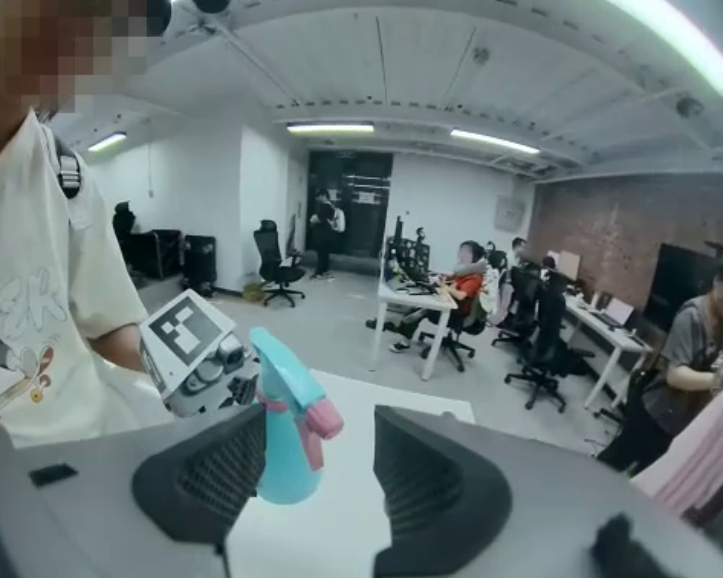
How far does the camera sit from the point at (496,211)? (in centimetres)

451.1

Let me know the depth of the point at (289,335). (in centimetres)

245.9

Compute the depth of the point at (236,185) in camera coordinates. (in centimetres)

274.3

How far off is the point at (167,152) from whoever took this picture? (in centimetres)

257.4

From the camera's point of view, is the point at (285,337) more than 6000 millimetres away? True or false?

false

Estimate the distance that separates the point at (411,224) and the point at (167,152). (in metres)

4.682

